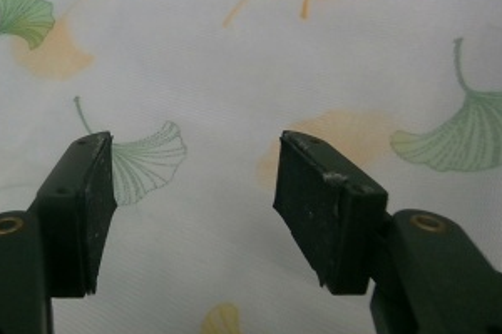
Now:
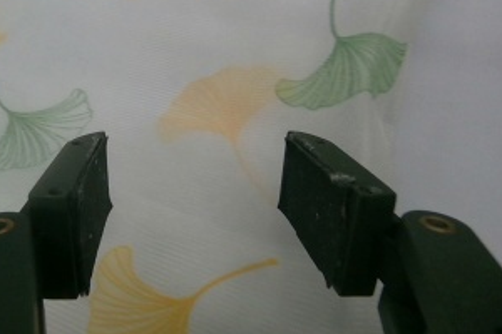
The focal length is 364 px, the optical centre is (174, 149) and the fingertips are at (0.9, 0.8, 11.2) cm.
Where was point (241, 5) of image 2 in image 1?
[349, 43]
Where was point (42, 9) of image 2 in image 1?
[132, 32]
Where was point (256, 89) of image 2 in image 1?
[367, 137]
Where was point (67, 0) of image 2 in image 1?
[158, 25]
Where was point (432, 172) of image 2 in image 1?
out of view
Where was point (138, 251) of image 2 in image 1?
[240, 308]
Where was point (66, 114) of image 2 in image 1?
[159, 148]
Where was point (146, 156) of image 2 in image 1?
[245, 201]
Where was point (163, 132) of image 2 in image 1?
[262, 176]
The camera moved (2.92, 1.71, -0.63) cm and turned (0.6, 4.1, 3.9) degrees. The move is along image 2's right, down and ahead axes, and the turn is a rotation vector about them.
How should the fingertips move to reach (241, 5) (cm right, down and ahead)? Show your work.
Match in image 1: (349, 43)
Lens distortion: small
Corrected for the turn = (349, 43) rotated by (-0.6, -4.1, -3.9) degrees = (310, 40)
Shift in x = 310 - 241 = 69 px
Pixels from centre = 310 - 174 = 136 px
Depth = (focal length * move right - pixels from centre * move ahead) / shift = (364 * 2.92 - 136 * (-0.63)) / 69 = (1062.88 - (-85.68)) / 69 = 1148.56 / 69 = 16.6 cm
Right of the camera = (x - centre x) * depth / focal length = (241 - 174) * 16.6 / 364 = 3.1 cm
Down from the camera = (y - centre y) * depth / focal length = (5 - 149) * 16.6 / 364 = -6.6 cm
From the fingertips = (right, down, depth) - fingertips = (3.1, -6.6, 16.6) - (0.9, 0.8, 11.2) = (2.2, -7.4, 5.4) cm
Between the fingers? no
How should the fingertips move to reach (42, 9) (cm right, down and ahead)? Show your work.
Match in image 1: (132, 32)
Lens distortion: small
Corrected for the turn = (132, 32) rotated by (-0.6, -4.1, -3.9) degrees = (98, 39)
Shift in x = 98 - 42 = 56 px
Pixels from centre = 98 - 174 = -76 px
Depth = (focal length * move right - pixels from centre * move ahead) / shift = (364 * 2.92 - (-76) * (-0.63)) / 56 = (1062.88 - 47.88) / 56 = 1015 / 56 = 18.1 cm
Right of the camera = (x - centre x) * depth / focal length = (42 - 174) * 18.1 / 364 = -6.6 cm
Down from the camera = (y - centre y) * depth / focal length = (9 - 149) * 18.1 / 364 = -7.0 cm
From the fingertips = (right, down, depth) - fingertips = (-6.6, -7.0, 18.1) - (0.9, 0.8, 11.2) = (-7.5, -7.8, 6.9) cm
Between the fingers? no
